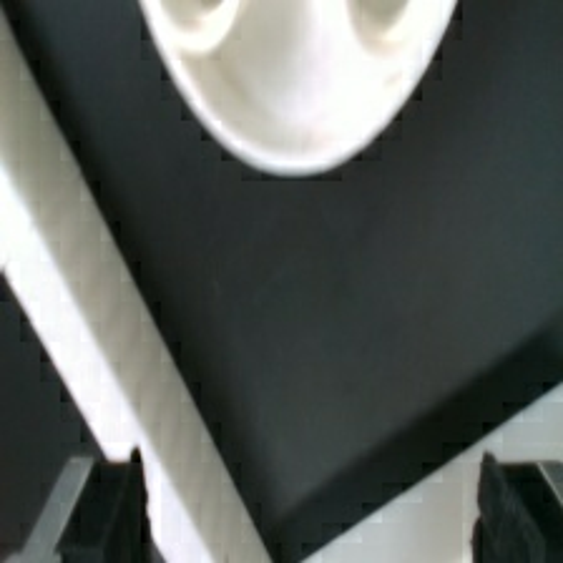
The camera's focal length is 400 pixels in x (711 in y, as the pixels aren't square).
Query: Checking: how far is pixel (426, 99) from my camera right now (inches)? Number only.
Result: 5.7
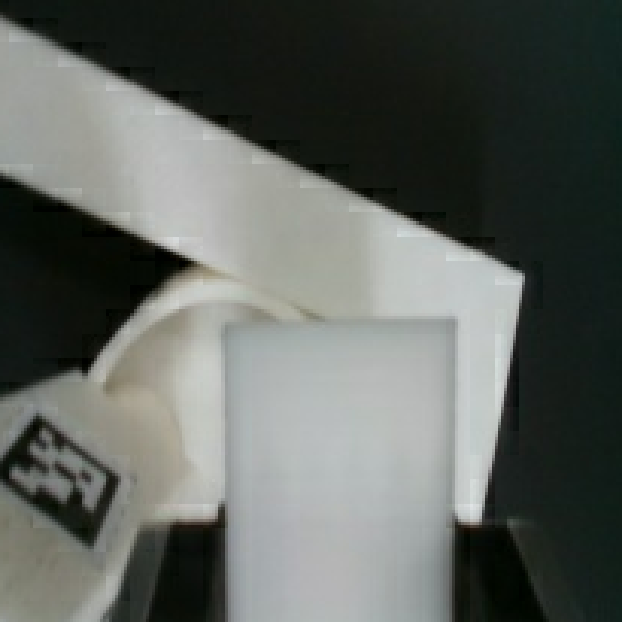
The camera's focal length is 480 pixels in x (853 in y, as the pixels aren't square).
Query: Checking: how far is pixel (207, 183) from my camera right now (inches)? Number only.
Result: 4.9
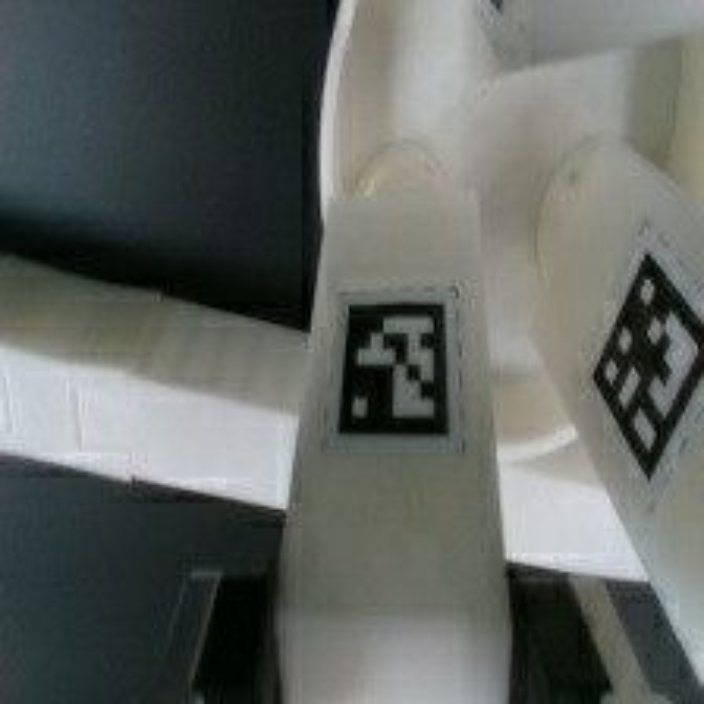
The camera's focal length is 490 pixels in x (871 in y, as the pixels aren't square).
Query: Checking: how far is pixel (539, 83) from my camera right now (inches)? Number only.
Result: 5.6
